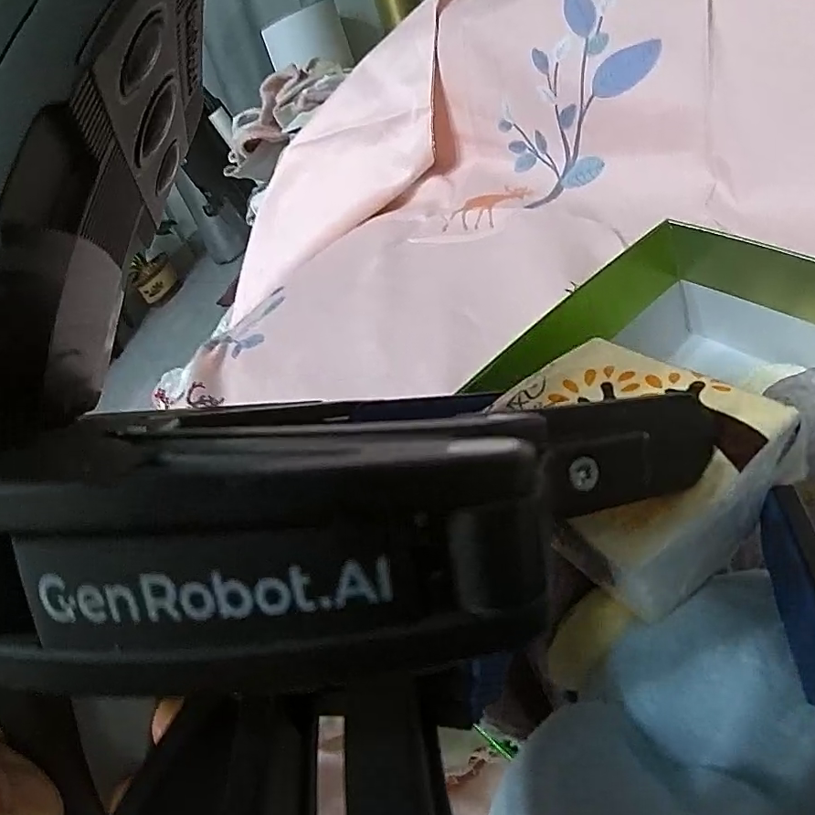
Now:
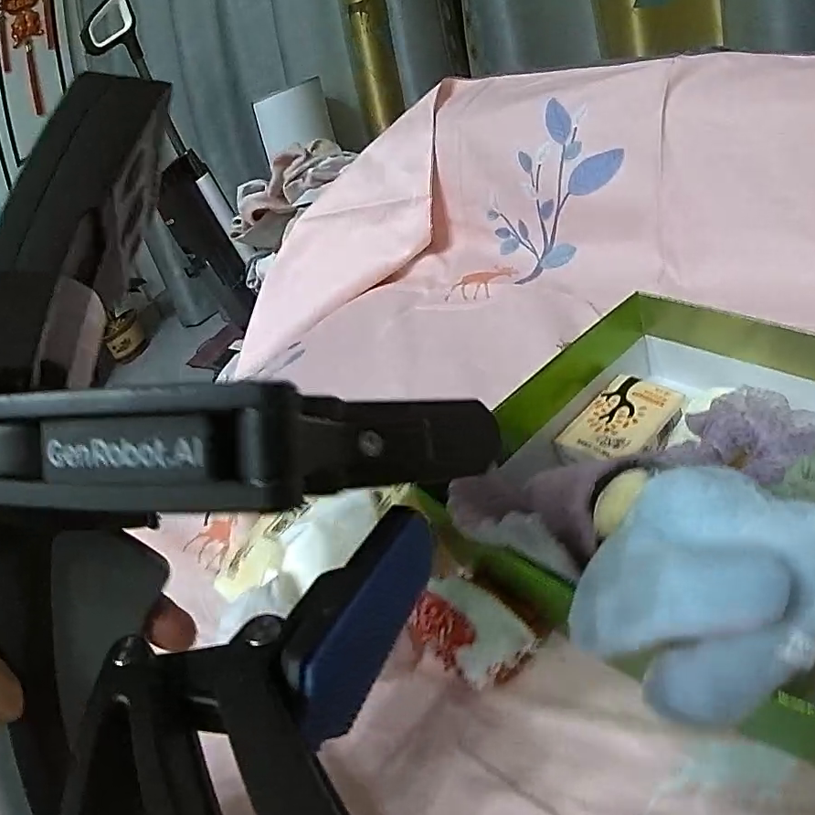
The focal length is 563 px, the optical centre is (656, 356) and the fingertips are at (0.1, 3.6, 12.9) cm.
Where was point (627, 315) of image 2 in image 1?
[655, 251]
